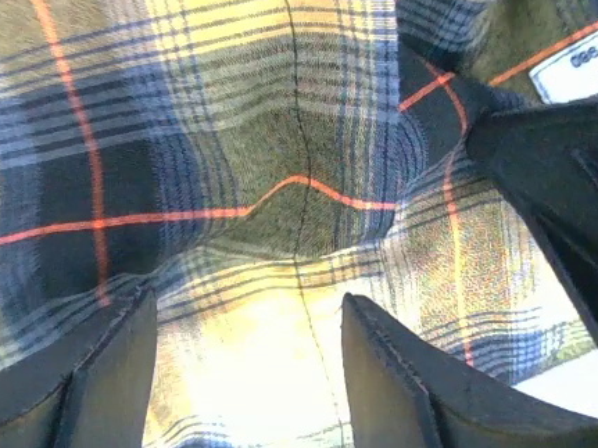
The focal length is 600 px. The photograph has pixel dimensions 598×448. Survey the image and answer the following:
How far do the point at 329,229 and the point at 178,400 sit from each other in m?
0.073

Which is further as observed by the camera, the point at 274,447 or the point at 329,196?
the point at 274,447

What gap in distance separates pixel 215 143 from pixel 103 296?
51 millimetres

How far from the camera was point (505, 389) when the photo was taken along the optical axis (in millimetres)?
87

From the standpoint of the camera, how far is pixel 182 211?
15.0 centimetres

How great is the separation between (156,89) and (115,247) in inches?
1.67

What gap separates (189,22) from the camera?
0.413 feet

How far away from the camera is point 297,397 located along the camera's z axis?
0.624 feet

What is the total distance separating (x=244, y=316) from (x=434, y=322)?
60 millimetres

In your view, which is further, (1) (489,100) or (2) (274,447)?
(2) (274,447)

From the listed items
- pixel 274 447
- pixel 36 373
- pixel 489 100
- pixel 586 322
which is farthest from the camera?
pixel 274 447

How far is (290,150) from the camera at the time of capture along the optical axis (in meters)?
0.148

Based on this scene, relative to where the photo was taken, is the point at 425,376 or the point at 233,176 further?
the point at 233,176

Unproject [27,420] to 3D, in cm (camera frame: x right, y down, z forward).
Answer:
(-3.1, 2.2, 6.5)

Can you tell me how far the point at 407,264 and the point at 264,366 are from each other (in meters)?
0.053

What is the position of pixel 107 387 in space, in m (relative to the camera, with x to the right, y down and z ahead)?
(-0.031, 0.027, 0.096)

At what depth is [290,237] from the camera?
16.8cm

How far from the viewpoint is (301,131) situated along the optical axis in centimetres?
14.4

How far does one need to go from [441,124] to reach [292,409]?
3.91 inches

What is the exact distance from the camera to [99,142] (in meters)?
0.141

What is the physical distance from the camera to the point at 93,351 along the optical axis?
0.097m

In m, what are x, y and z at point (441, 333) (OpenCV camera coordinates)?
(0.045, 0.034, 0.191)

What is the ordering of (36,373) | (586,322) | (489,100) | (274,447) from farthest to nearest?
(274,447)
(489,100)
(586,322)
(36,373)
